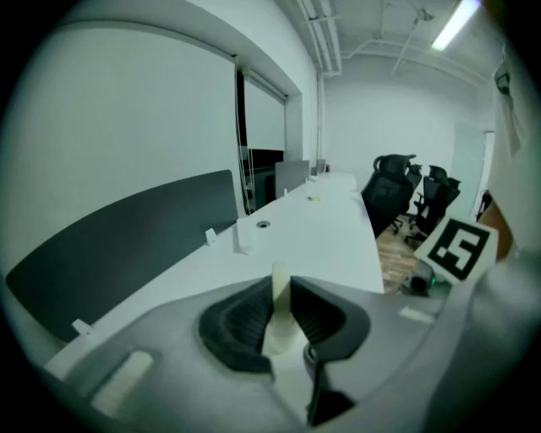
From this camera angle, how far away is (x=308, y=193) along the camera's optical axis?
1.08m

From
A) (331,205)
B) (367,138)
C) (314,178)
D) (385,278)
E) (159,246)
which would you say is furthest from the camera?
(367,138)

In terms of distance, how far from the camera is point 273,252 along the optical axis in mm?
426

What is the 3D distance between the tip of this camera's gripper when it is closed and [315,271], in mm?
276

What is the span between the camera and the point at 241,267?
0.36 m

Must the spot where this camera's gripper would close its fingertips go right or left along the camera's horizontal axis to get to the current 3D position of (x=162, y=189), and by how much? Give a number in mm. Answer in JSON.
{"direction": "left", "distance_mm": 323}

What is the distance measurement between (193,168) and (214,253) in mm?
418

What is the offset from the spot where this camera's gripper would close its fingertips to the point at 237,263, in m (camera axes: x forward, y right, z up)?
(0.267, -0.129, -0.097)

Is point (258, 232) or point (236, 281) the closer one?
point (236, 281)

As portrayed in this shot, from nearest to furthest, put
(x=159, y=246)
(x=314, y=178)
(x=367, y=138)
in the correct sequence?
(x=159, y=246), (x=314, y=178), (x=367, y=138)

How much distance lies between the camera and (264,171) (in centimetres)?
118.0

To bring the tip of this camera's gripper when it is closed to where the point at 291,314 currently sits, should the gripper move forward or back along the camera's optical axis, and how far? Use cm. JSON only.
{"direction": "back", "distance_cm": 1.9}

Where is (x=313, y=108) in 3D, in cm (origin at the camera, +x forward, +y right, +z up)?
(179.6, 64.7, 185.8)

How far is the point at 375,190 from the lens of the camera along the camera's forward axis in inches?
33.78

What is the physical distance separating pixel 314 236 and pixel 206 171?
0.62 meters

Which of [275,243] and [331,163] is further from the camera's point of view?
[331,163]

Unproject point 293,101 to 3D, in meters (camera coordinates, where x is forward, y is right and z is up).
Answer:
(1.217, 0.212, 1.365)

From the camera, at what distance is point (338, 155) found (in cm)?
247.6

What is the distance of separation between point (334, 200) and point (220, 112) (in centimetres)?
95.1

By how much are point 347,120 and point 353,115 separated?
16.9 cm

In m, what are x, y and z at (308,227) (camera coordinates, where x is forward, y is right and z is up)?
(0.566, 0.149, -0.057)

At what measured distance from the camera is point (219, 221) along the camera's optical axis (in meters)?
0.49

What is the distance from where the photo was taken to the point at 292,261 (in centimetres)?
38.3

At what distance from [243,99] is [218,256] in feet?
3.45

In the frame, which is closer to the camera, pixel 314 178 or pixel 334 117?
pixel 314 178

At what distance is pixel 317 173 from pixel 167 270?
224.5 centimetres

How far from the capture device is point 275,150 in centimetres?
132.2
